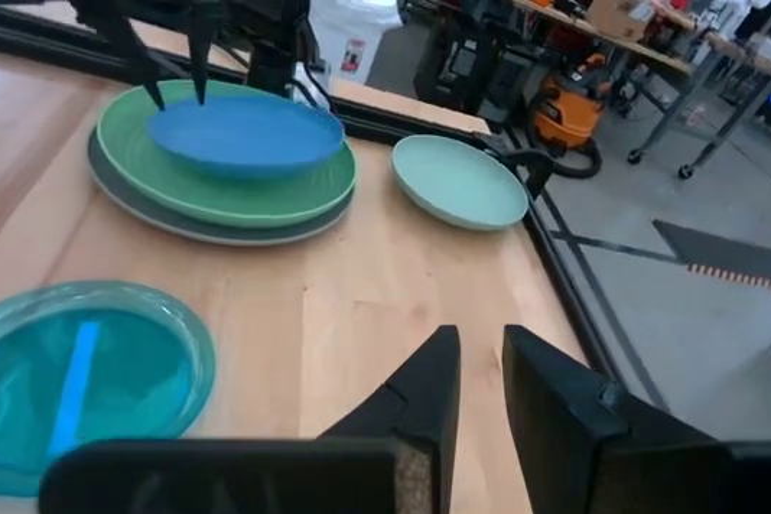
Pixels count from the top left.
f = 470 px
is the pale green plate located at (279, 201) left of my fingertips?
Yes
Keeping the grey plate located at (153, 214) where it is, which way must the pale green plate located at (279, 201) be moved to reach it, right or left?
Left
